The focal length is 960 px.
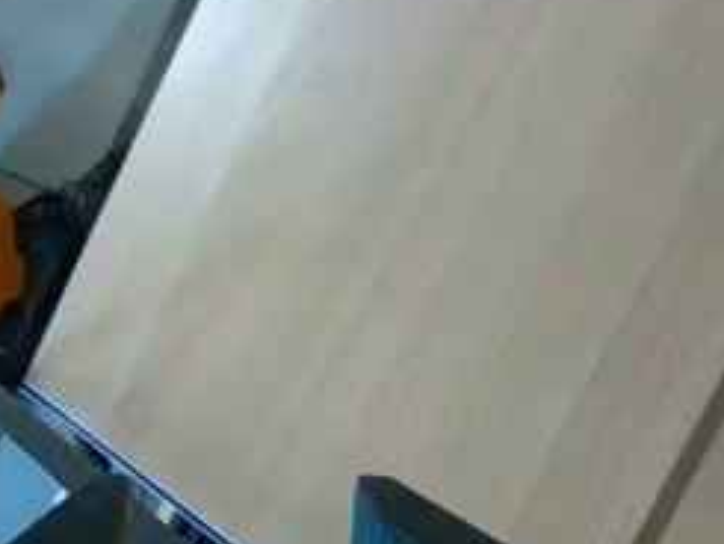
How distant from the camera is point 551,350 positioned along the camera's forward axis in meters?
0.216

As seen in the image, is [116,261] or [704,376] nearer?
[704,376]

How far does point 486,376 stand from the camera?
221 millimetres

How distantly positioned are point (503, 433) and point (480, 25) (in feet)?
0.339

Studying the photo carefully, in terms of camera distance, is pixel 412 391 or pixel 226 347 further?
pixel 226 347

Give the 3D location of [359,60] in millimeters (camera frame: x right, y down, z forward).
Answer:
(-2, -57, 271)

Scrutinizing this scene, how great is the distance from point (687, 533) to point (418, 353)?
0.150 meters

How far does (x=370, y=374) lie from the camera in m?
0.237

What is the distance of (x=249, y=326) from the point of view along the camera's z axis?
0.856ft

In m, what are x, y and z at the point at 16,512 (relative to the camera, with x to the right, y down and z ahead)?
(-0.652, 0.456, 1.708)

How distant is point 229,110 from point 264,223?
4.4 centimetres

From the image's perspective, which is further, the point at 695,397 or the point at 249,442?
the point at 249,442

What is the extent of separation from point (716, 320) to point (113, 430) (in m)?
0.164

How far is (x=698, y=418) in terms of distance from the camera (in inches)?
7.73

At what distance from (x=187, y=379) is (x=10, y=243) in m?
1.609

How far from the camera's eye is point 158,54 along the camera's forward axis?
6.225 ft

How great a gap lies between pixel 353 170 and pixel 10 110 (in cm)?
207.0

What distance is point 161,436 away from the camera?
266 millimetres

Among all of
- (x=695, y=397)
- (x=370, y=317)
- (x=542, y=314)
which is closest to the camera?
(x=695, y=397)

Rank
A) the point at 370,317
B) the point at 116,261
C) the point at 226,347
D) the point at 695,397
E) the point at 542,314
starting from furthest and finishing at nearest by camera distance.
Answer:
1. the point at 116,261
2. the point at 226,347
3. the point at 370,317
4. the point at 542,314
5. the point at 695,397

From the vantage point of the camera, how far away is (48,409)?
0.295 meters

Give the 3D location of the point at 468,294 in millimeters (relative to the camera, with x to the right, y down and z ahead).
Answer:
(23, 5, 230)

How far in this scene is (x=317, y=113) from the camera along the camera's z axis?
0.894 feet
